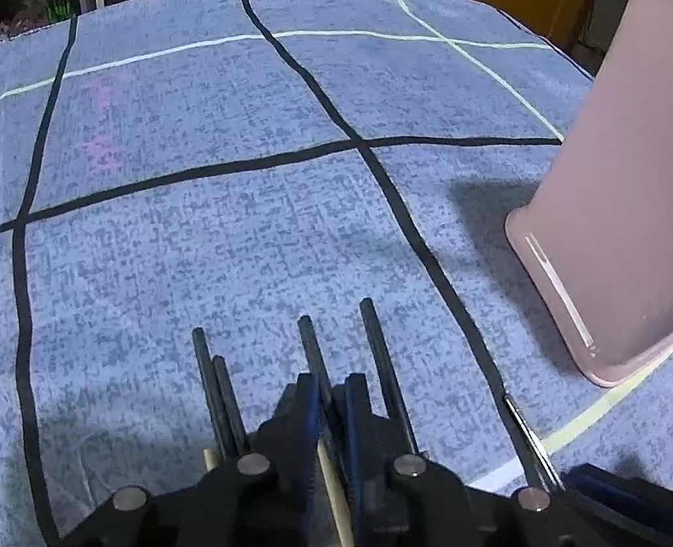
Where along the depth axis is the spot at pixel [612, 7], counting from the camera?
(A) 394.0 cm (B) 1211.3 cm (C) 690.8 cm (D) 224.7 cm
(D)

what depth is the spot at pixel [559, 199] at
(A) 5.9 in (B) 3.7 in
(A)

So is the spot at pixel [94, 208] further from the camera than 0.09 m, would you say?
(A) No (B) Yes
(B)

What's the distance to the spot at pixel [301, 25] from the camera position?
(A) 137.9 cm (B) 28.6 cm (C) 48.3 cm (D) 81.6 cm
(B)

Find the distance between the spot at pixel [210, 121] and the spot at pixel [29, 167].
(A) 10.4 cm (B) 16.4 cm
(A)

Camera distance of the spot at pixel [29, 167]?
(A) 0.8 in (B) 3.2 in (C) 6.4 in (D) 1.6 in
(C)

